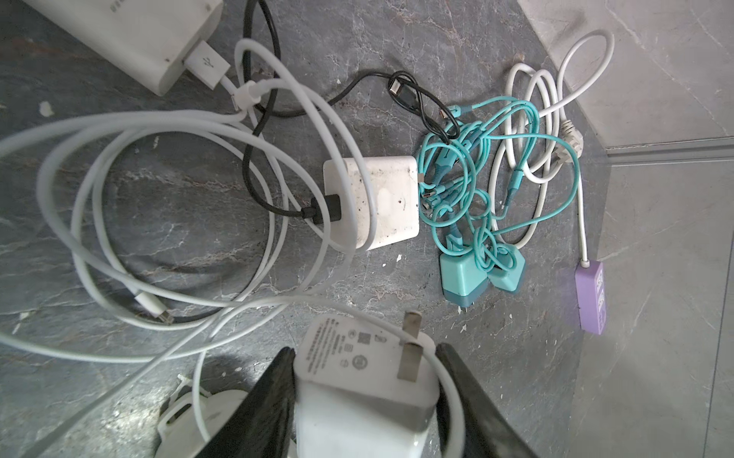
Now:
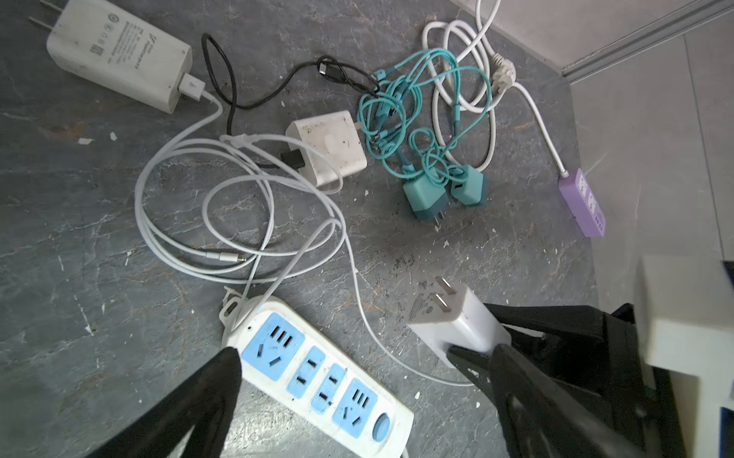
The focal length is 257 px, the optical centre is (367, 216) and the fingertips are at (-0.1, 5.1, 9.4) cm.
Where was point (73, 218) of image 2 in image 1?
out of view
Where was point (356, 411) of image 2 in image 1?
out of view
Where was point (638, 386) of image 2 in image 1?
out of view
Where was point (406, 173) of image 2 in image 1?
[452, 246]
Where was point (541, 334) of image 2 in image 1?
out of view
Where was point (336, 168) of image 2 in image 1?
[381, 236]
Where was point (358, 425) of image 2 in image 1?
out of view
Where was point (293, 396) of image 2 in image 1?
out of view
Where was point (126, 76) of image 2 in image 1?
[95, 21]
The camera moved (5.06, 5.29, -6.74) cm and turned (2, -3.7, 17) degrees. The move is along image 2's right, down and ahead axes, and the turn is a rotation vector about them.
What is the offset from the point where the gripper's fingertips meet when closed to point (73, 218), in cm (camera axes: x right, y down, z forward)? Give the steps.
In image 1: out of view, so can't triangulate
Depth by eye ≈ 16.0 cm
Right of the camera = (x - centre x) * depth / focal length = (73 - 367) * 16.0 / 257 = -18.3 cm
Down from the camera = (y - centre y) * depth / focal length = (218 - 216) * 16.0 / 257 = 0.1 cm
Offset = (right, down, depth) - fingertips = (-18.3, 0.1, 16.0) - (-0.1, 5.1, 9.4) = (-18.2, -5.0, 6.6) cm
Is that point where the fingertips would close? no
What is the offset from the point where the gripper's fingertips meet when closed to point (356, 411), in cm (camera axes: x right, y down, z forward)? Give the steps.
In image 1: out of view, so can't triangulate
Depth by eye ≈ 21.7 cm
Right of the camera ≈ -0.9 cm
Down from the camera ≈ 15.4 cm
Offset = (right, down, depth) - fingertips = (-0.9, 15.4, 21.7) - (-0.1, 5.1, 9.4) = (-0.8, 10.3, 12.3) cm
Is that point where the fingertips would close? no
